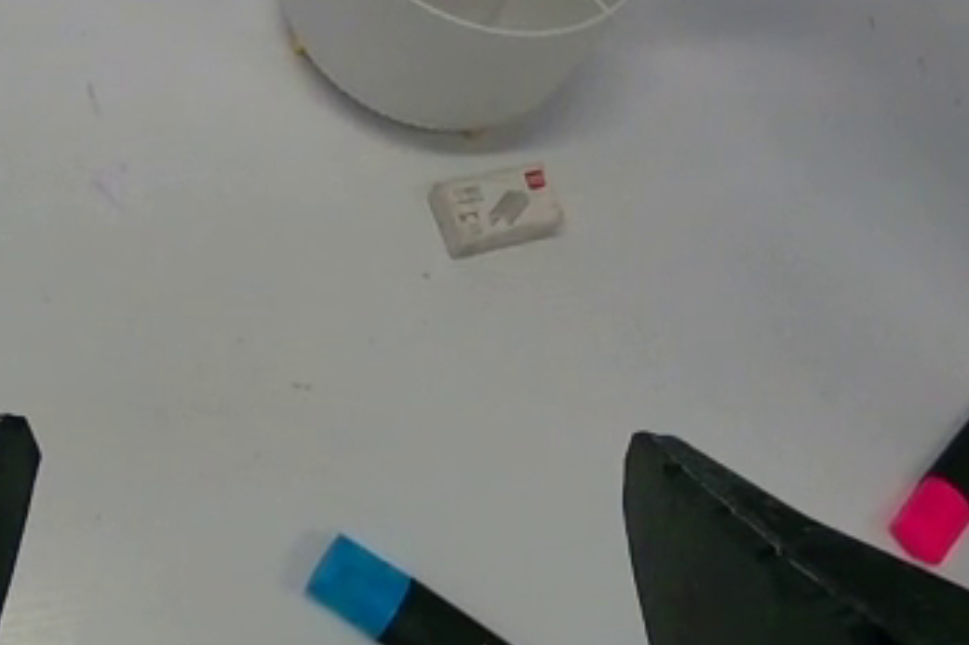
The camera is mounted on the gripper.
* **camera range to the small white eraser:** 19 inches.
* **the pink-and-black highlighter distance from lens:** 19 inches.
